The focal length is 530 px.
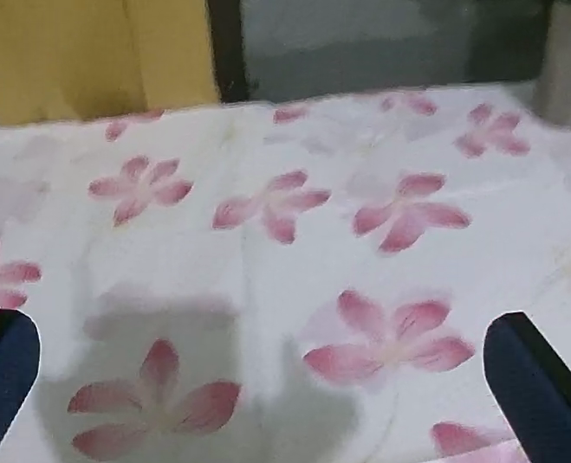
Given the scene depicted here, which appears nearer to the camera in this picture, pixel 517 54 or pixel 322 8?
pixel 322 8

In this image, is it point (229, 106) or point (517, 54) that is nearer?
point (229, 106)

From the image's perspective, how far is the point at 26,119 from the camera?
574 millimetres

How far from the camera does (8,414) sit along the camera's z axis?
0.295 feet

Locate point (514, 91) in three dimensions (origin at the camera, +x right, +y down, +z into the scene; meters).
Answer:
(0.287, -0.167, 0.601)

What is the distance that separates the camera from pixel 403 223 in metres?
0.42

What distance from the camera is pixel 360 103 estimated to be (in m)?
0.59

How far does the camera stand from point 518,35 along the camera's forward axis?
34.26 inches

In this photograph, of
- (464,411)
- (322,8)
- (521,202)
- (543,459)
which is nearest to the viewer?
(543,459)

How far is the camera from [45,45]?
1.654 ft

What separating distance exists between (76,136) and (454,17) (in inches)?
24.62

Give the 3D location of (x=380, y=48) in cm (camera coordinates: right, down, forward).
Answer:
(15.1, -28.2, 78.2)

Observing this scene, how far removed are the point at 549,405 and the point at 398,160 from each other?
43.3 centimetres

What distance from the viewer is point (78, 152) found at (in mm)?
533

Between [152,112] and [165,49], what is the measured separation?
0.274 feet

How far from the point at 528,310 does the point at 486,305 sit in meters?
0.03

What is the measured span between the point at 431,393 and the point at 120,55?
46.5 cm

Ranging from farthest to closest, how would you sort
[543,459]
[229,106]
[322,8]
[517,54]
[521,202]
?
[517,54] > [322,8] > [229,106] > [521,202] > [543,459]

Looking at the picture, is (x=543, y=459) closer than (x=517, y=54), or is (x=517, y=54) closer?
(x=543, y=459)

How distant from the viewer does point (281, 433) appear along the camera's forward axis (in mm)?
285

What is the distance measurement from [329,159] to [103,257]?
231 mm

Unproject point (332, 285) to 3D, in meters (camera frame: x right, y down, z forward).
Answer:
(0.033, 0.038, 0.373)

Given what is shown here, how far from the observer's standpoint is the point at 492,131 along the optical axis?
532 mm
